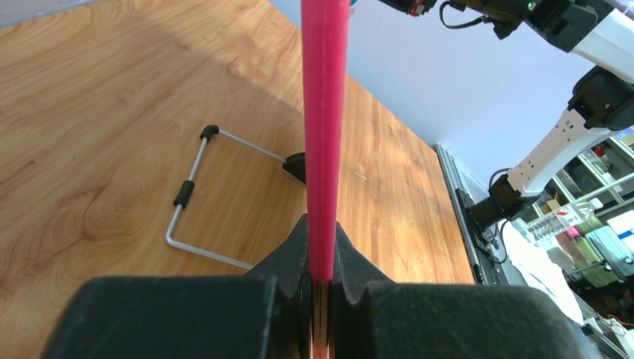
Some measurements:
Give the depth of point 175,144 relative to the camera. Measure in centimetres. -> 31.5cm
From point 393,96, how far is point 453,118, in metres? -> 0.198m
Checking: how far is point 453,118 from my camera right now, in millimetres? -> 969mm
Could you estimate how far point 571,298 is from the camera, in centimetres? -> 93.2cm
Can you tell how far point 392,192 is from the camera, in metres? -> 0.584m
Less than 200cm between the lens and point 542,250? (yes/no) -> Yes
